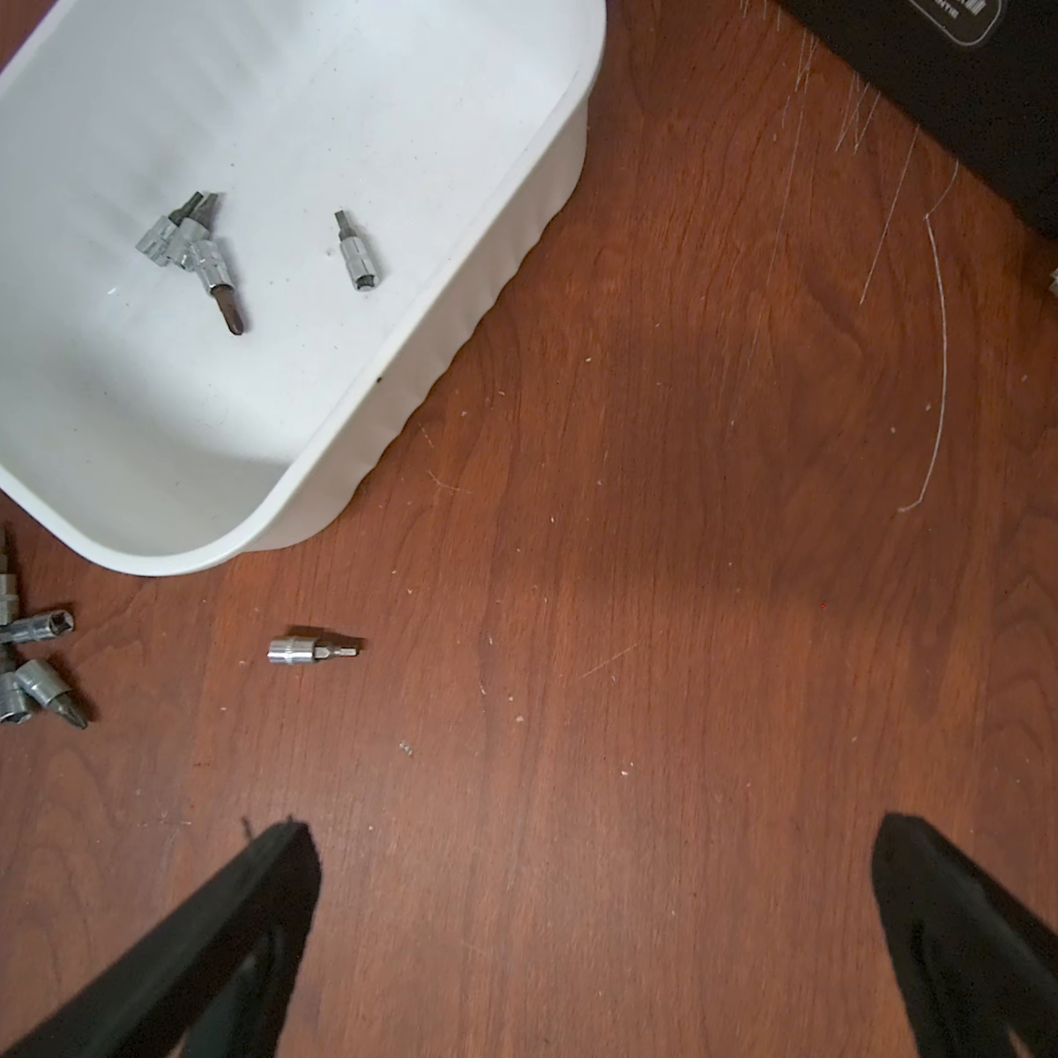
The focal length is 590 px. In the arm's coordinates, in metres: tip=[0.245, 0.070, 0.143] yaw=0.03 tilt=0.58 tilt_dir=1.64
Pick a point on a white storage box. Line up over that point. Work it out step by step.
White storage box: at (178, 443)
Spot straight below the gripper: (617, 705)
Error right in the image ≈ -0.180 m
Error up in the image ≈ 0.095 m
Image right, in the arm's axes = (cos(yaw), sin(yaw)) = (cos(0.03), sin(0.03)) = (1.000, 0.030)
Image up, in the arm's axes = (-sin(yaw), cos(yaw)) = (-0.030, 1.000)
Move = error right × image right + error up × image up = -0.180 × (1.000, 0.030) + 0.095 × (-0.030, 1.000) = (-0.183, 0.090) m
Goal = tip + move = (0.245, 0.070) + (-0.183, 0.090) = (0.062, 0.160) m
Length of the move = √((-0.183)² + 0.090²) = 0.204 m
Lined up already (within 0.02 m)? 0.204 ≥ 0.02, so no
